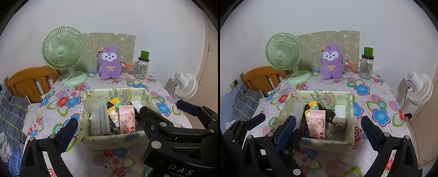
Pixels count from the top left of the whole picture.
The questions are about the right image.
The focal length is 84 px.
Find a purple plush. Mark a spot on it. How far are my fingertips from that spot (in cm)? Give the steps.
Where the fingertips would meet: at (329, 116), depth ≈ 12.9 cm
Purple plush: at (330, 62), depth ≈ 44.6 cm
Ahead = object depth − fingertip depth = 44.6 − 12.9 = 31.7 cm
Right of the fingertips ≈ 1.3 cm
Down from the fingertips ≈ -20.8 cm
Distance = √(ahead² + right² + down²) = √(31.7² + 1.3² + (-20.8)²) = 37.9 cm
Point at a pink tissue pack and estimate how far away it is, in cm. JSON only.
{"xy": [317, 125], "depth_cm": 19.3}
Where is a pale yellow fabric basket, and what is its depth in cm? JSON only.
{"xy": [329, 144], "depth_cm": 13.2}
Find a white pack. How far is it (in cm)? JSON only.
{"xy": [339, 111], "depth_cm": 23.2}
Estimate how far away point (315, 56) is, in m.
0.548
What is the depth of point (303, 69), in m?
0.622
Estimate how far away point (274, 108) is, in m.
0.345
